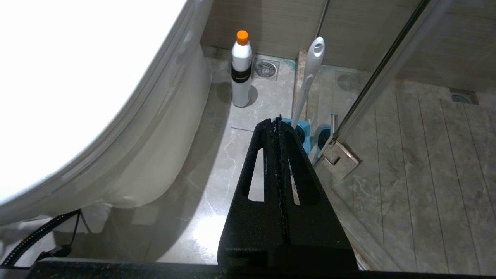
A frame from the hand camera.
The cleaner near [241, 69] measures 0.056 meters across.
